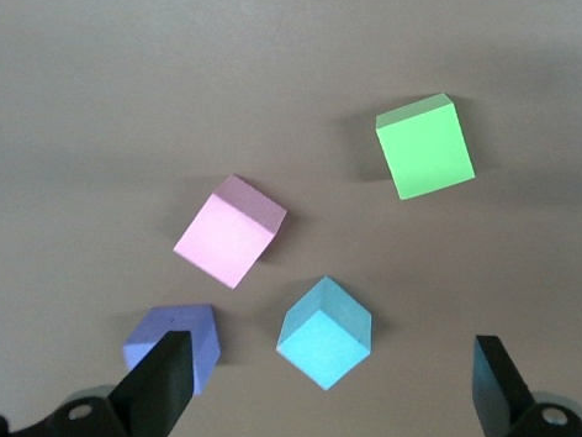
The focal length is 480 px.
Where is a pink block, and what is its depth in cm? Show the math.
Location: (238, 221)
Opposite edges: (204, 270), (259, 191)
Span in pixels = √((259 - 204)² + (270 - 191)²) = 96 px
True span ≈ 8.2 cm
Depth = focal length · true span / span in pixels = 480 · 8.2 / 96 = 41.0 cm
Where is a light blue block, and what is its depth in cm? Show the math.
Location: (326, 332)
Opposite edges: (297, 367), (355, 302)
Span in pixels = √((355 - 297)² + (367 - 302)²) = 87 px
True span ≈ 7.8 cm
Depth = focal length · true span / span in pixels = 480 · 7.8 / 87 = 43.0 cm
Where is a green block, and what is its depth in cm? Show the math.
Location: (422, 138)
Opposite edges: (386, 159), (461, 134)
Span in pixels = √((461 - 386)² + (159 - 134)²) = 79 px
True span ≈ 5.8 cm
Depth = focal length · true span / span in pixels = 480 · 5.8 / 79 = 35.2 cm
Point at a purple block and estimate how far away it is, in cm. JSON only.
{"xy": [189, 317], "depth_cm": 45.8}
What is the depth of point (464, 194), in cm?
43.2
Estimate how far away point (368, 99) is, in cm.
41.0
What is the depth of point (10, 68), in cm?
40.9
